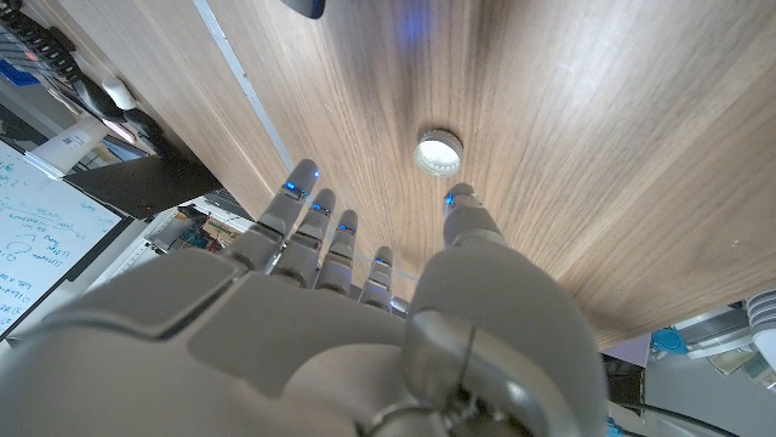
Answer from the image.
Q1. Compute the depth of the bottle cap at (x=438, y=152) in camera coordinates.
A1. Around 22 centimetres

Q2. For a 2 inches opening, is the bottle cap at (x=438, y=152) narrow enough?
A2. Yep

